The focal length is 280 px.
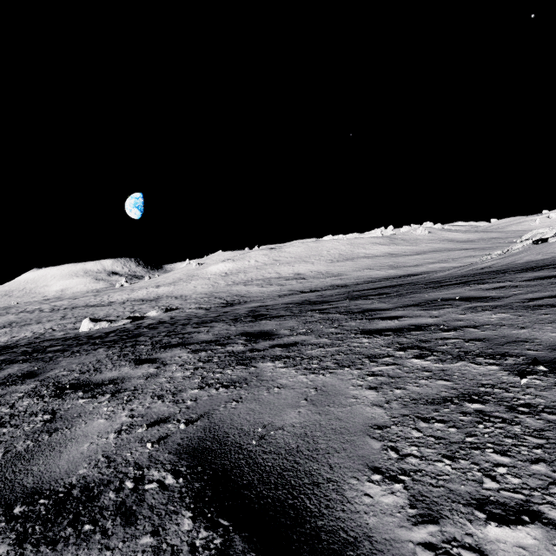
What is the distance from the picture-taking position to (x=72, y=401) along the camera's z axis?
2.98m

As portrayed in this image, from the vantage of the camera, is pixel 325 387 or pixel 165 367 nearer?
pixel 325 387

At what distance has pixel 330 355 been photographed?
10.2 feet

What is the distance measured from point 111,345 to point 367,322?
22.5 ft

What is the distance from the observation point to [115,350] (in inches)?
252

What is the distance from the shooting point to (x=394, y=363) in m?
2.52

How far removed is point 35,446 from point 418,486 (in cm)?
254

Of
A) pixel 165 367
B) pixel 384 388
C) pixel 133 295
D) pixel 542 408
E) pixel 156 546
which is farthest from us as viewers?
pixel 133 295

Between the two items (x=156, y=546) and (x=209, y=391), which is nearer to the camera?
(x=156, y=546)

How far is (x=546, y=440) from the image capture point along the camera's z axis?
1235 millimetres

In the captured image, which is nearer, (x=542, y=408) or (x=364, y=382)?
(x=542, y=408)

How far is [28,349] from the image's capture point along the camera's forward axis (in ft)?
37.9

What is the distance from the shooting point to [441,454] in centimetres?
125

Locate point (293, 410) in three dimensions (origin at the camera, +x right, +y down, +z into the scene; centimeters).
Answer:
(11, 92, 193)

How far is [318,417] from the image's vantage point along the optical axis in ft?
5.82

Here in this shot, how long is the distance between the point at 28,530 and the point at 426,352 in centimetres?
294

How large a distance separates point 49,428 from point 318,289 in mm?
29993

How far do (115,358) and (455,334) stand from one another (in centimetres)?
563

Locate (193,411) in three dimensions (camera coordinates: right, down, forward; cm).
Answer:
(-67, 105, 220)

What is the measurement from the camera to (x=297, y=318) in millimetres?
6695

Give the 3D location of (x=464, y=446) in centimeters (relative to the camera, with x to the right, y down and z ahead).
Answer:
(86, 78, 129)

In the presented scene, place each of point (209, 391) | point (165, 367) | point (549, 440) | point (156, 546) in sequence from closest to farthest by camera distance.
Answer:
point (156, 546) < point (549, 440) < point (209, 391) < point (165, 367)

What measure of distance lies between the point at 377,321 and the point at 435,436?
3.35 metres
